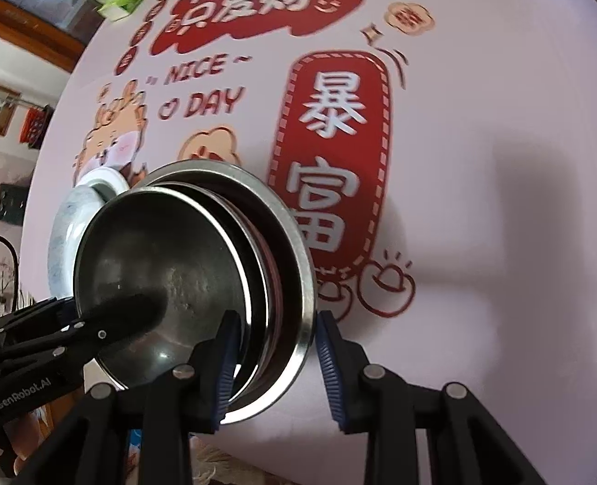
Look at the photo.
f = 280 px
### Looking at this photo, what's the depth of the spot at pixel x=469, y=297? Reply in plain English.
It's roughly 6.8 inches from the lens.

### Say the depth of the spot at pixel x=231, y=233. Reply in plain English.
The spot at pixel x=231, y=233 sits about 4.3 inches away.

### Could you figure out which of the spot at pixel x=208, y=52 and the spot at pixel x=183, y=218 is farther away? Reply in plain English.
The spot at pixel x=208, y=52 is more distant.

### quick q: the spot at pixel x=434, y=322 under 10 inches from the cam? Write 1 for yes and 0 for no.
1

